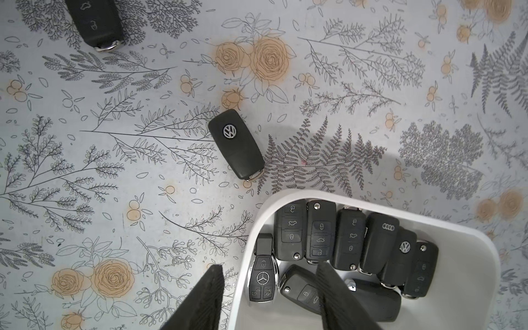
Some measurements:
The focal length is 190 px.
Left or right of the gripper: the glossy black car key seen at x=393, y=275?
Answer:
right
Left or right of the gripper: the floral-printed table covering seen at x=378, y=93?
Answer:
right
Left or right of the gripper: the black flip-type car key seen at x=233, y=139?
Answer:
left
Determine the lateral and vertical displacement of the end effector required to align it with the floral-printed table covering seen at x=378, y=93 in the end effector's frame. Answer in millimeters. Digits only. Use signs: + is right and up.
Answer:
(129, 62)
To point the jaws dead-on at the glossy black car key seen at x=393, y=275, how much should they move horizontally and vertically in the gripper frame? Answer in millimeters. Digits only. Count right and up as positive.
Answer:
(146, -114)
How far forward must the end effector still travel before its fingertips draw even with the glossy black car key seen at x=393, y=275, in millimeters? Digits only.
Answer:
75
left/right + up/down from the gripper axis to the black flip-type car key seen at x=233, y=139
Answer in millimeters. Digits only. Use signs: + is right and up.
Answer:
(-32, 29)
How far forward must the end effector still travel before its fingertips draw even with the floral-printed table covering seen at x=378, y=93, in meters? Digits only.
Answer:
0.164
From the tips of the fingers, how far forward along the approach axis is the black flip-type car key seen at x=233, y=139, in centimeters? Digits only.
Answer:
10.9
